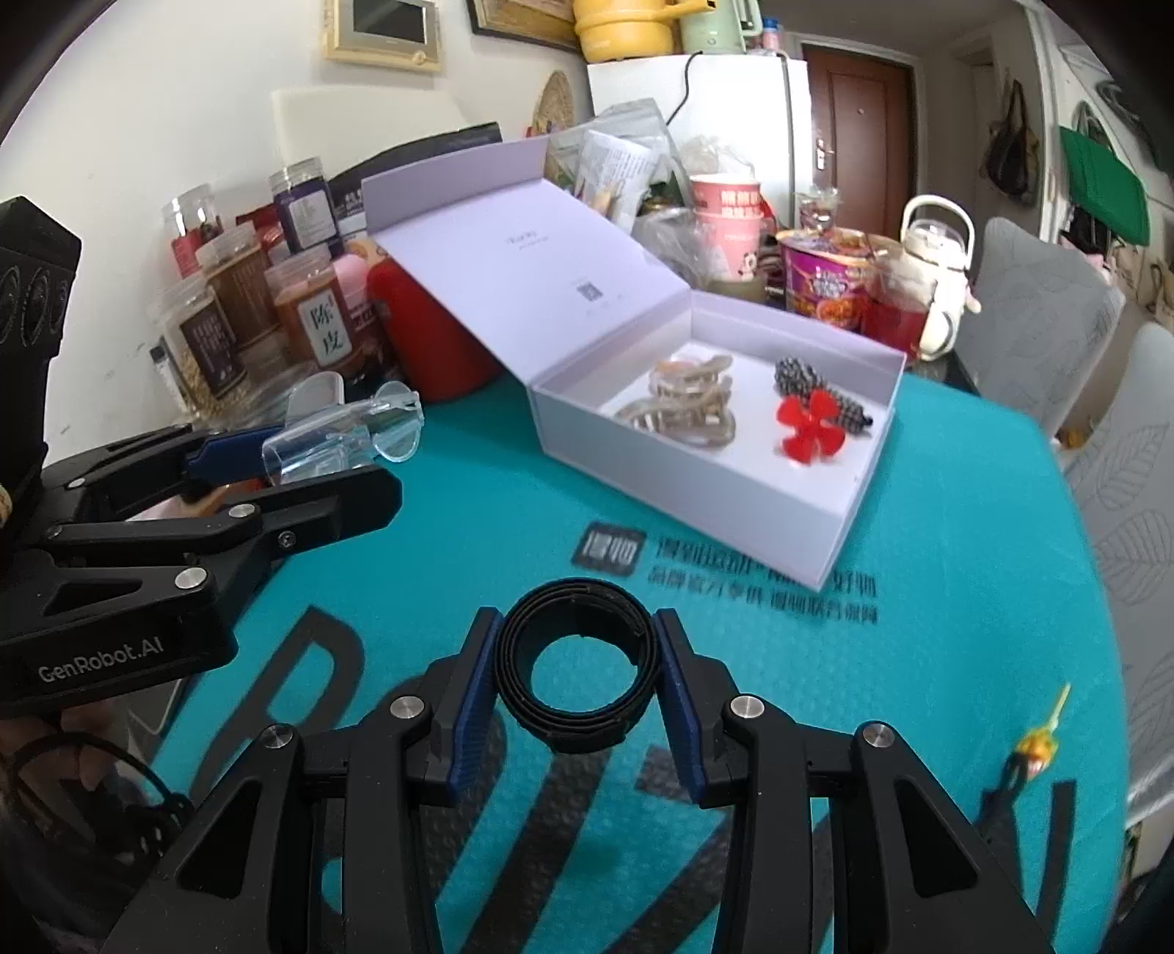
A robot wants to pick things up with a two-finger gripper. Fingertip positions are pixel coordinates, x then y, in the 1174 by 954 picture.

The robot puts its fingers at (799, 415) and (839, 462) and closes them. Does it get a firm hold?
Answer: Yes

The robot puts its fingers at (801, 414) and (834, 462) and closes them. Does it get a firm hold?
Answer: Yes

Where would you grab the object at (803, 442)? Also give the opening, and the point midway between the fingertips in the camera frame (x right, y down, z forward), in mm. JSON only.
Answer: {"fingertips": [[760, 439], [852, 434]], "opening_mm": 76, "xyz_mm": [166, -46, 293]}

